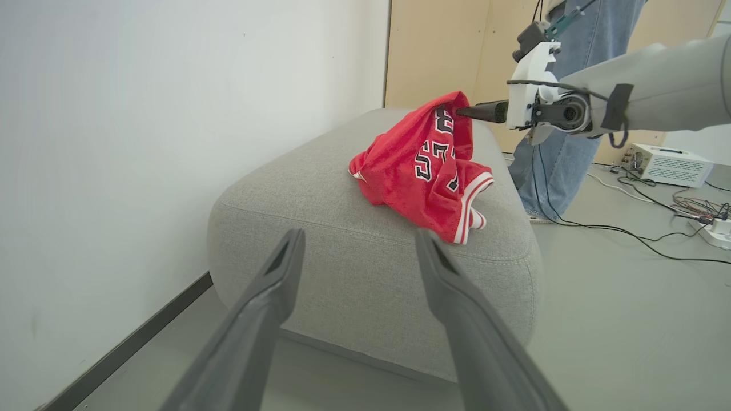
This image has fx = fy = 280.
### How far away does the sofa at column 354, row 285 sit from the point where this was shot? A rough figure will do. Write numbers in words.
Forty-one centimetres.

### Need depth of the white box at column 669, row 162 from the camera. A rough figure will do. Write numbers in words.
One hundred forty-seven centimetres.

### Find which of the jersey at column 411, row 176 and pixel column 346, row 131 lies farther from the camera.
Pixel column 346, row 131.

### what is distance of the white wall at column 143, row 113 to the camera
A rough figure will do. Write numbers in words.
Fifty centimetres.

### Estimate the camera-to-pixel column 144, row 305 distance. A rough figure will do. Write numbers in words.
Fifty-eight centimetres.

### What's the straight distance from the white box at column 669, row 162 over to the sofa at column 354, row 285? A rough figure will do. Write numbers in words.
Two hundred eight centimetres.

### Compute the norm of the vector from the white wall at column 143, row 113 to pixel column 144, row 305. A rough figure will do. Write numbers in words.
Forty centimetres.

